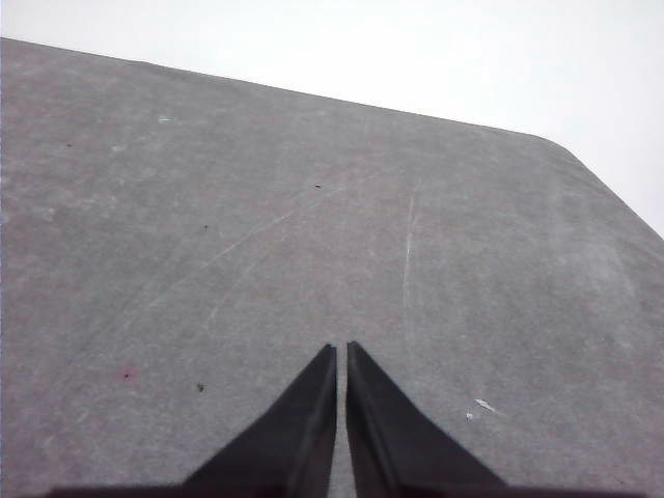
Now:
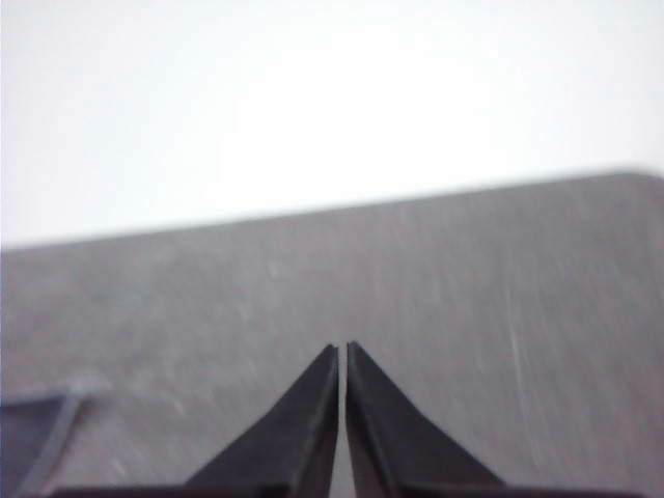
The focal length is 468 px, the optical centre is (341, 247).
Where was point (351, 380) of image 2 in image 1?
on the gripper
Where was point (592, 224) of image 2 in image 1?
[502, 168]
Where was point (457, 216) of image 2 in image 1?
[377, 128]
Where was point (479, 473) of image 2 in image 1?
on the gripper
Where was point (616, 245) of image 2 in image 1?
[520, 189]
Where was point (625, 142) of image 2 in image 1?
[547, 107]
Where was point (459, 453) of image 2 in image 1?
on the gripper
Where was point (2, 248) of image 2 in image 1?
out of view
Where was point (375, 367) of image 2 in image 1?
on the gripper
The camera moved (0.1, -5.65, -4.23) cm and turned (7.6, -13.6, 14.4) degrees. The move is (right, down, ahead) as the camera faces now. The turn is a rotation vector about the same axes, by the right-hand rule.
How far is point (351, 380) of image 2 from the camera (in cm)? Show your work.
Same point in image 1: it moves with the camera, so can't triangulate
Estimated depth ≈ 10.4 cm
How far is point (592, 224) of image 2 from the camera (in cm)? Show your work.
Same point in image 1: (502, 168)
Lens distortion: small
Without the rotation = (502, 168) rotated by (-7.6, 13.6, -14.4) degrees = (613, 169)
Parallax in y = 169 - 224 = -55 px
Pixels from centre = 169 - 247 = -78 px
Depth = (focal length · move down - pixels from centre · move ahead) / parallax = (468 · (-5.65) - (-78) · (-4.23)) / (-55) = (-2644.2 - 329.94) / (-55) = -2974.14 / (-55) = 54.1 cm
